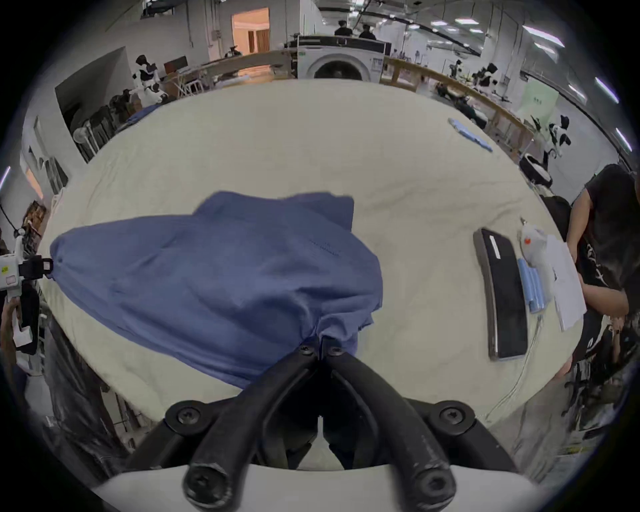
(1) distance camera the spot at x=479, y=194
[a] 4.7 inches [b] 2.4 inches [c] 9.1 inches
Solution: c
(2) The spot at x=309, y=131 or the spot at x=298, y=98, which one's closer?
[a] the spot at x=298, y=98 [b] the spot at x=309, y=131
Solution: b
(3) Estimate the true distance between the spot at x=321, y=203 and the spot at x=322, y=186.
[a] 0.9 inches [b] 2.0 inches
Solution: a
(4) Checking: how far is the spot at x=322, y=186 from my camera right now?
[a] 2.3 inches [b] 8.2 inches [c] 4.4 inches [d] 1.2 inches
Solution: b
